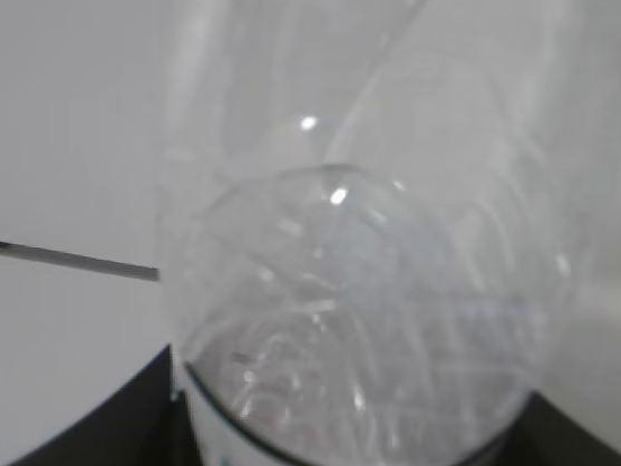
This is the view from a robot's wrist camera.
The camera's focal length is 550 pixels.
Prompt: Of the surface at <6, 359> and the surface at <619, 250>, which lies nearer to the camera?
Response: Going with the surface at <619, 250>.

Prompt: Estimate the camera's range to the surface at <173, 129>.
Response: The camera is 33.6 centimeters from the surface at <173, 129>.

Prompt: Say which is nearer to the lens: the surface at <617, 258> or the surface at <48, 240>.
Response: The surface at <617, 258>, it seems.

Prompt: what is distance of the surface at <88, 285> to the camera
Response: Depth: 33.8 centimeters.

Prompt: If I drew a straight line from the surface at <619, 250> to the surface at <173, 129>, how long would it be?
Response: My estimate is 24.9 centimeters.

